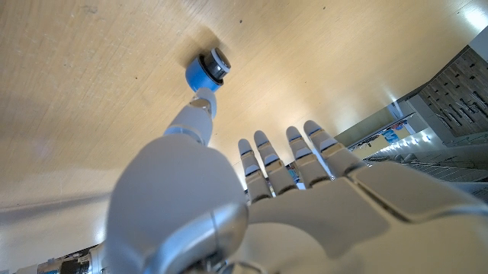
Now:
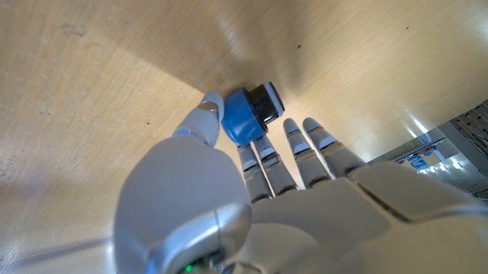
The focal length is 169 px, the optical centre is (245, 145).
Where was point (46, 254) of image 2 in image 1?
[53, 203]
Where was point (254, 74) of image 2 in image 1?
[210, 42]
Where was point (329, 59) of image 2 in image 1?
[267, 31]
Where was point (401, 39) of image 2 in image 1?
[322, 17]
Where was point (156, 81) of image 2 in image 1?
[141, 45]
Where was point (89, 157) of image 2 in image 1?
[94, 104]
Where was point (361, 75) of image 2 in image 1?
[299, 45]
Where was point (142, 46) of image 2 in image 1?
[130, 19]
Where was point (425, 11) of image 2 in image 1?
out of view
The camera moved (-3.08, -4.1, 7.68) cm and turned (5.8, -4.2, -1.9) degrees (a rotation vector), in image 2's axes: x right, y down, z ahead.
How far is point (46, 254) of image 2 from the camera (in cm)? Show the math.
Match in image 1: (53, 203)
Lens distortion: small, but non-square pixels can throw off triangulation
Depth ≈ 30.5 cm
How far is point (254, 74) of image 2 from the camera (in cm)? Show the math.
Match in image 1: (210, 42)
Lens distortion: small, but non-square pixels can throw off triangulation
Depth ≈ 15.0 cm
